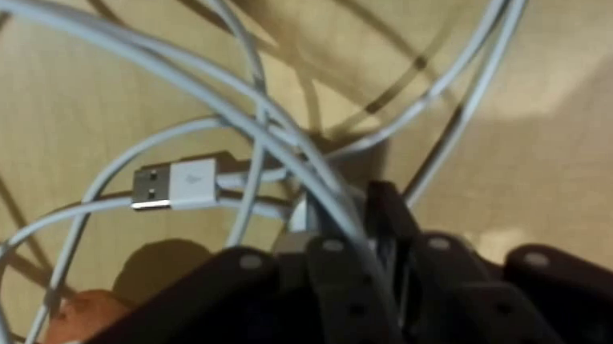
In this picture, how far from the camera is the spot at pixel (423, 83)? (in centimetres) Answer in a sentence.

From where the picture was taken, the spot at pixel (423, 83) is about 17.0 cm away.

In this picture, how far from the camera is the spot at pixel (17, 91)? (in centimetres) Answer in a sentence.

From where the picture was taken, the spot at pixel (17, 91) is about 16.2 cm away.

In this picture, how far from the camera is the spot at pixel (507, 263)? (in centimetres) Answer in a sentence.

From where the picture was taken, the spot at pixel (507, 263) is about 13.1 cm away.

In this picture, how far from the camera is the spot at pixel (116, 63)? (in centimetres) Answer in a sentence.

From where the picture was taken, the spot at pixel (116, 63) is about 16.1 cm away.

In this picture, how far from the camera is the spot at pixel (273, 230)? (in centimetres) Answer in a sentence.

From where the picture was taken, the spot at pixel (273, 230) is about 18.7 cm away.

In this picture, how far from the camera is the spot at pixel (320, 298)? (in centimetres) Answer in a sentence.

From where the picture was taken, the spot at pixel (320, 298) is about 10.3 cm away.

